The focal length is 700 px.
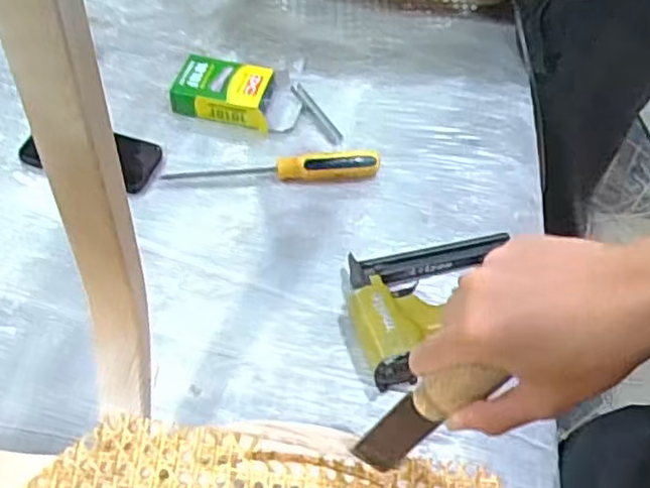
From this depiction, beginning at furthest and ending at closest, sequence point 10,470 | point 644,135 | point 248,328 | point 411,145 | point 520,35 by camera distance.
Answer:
point 644,135 → point 520,35 → point 411,145 → point 248,328 → point 10,470

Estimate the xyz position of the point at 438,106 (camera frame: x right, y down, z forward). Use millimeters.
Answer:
(144, -174, 882)

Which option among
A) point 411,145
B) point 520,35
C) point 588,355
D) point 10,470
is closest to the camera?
point 588,355

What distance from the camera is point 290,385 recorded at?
0.638m

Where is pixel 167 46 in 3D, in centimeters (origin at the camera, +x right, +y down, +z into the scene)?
(-19.9, -24.9, 88.2)

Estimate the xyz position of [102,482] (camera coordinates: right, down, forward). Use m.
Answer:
(-0.149, 0.160, 0.468)

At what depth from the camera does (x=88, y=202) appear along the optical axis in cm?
36.4

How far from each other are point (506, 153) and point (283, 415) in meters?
0.427

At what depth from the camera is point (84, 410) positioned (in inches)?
23.35

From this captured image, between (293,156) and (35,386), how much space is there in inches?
13.85

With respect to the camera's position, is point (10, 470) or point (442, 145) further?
point (442, 145)

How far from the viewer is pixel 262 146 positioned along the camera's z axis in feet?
2.641

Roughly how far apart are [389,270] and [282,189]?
157 millimetres

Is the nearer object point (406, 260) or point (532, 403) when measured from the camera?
point (532, 403)

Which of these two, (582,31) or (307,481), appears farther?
(582,31)

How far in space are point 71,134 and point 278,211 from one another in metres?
0.424

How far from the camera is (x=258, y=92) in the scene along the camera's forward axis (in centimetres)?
82.1

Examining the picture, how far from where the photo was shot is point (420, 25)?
3.212 ft

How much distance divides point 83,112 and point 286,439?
28.6 cm

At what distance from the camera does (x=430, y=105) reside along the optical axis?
2.881 feet

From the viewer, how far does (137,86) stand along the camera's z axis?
2.817 ft

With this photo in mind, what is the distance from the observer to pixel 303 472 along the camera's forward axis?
0.502 m

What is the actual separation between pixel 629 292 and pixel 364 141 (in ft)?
1.657
